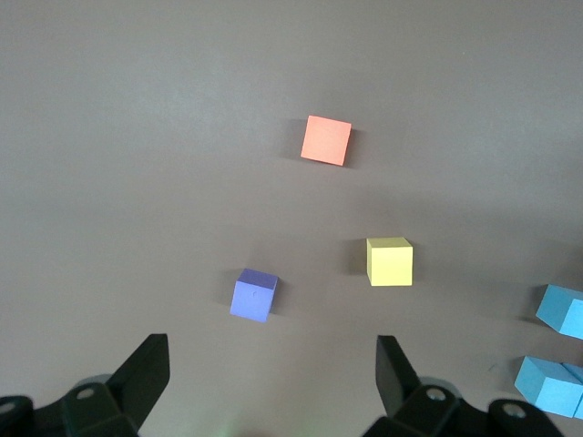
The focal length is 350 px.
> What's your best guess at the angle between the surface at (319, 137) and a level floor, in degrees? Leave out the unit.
1
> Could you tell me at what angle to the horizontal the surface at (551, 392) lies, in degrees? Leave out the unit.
0
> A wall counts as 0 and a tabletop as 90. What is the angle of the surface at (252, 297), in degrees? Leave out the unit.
90
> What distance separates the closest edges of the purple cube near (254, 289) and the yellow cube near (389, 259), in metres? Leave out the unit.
0.146
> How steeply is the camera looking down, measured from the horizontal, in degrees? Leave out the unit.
78
